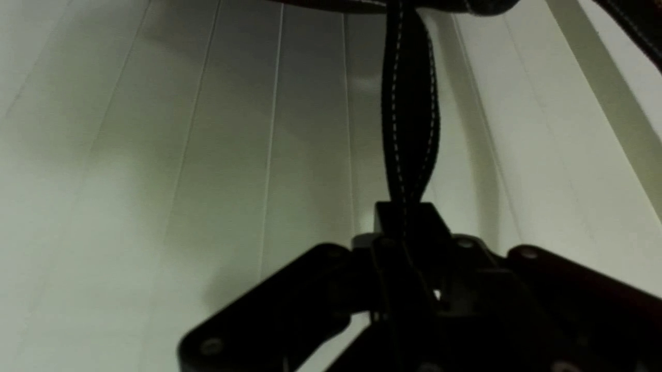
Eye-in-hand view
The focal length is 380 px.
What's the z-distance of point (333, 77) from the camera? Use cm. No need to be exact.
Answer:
44
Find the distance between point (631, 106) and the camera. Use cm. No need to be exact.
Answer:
46
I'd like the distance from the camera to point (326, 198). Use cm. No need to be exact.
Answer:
36
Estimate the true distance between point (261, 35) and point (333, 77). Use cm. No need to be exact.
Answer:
10
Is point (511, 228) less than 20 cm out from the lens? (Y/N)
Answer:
N
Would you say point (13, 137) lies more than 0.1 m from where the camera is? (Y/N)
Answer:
Y
